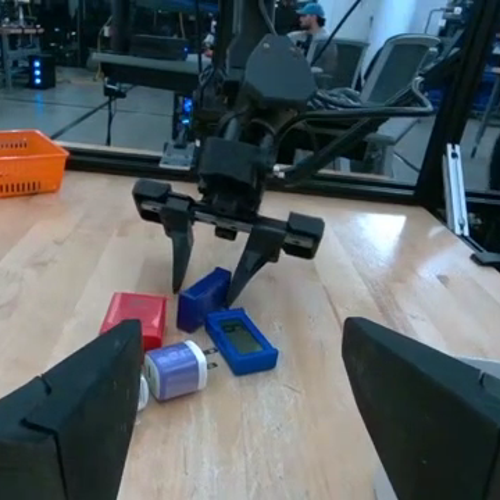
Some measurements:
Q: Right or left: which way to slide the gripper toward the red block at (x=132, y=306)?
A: The answer is left.
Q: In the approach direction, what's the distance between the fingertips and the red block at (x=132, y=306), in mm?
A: Looks like 225 millimetres.
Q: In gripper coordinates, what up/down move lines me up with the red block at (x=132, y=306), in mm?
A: Move 105 millimetres down.
